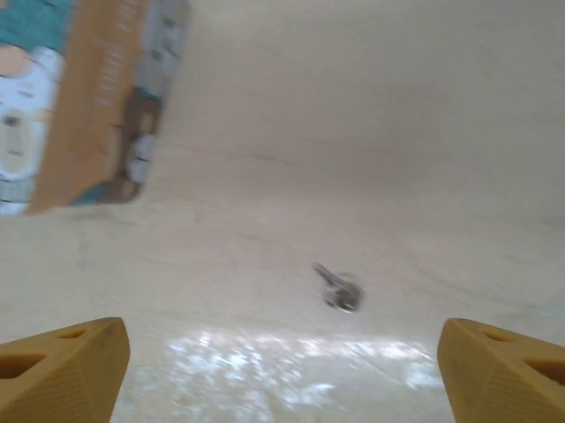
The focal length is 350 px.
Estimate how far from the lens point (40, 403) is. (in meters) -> It's roughly 0.064 m from the lens.
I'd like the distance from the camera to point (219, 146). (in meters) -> The depth is 0.194 m.
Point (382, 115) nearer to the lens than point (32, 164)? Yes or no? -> no
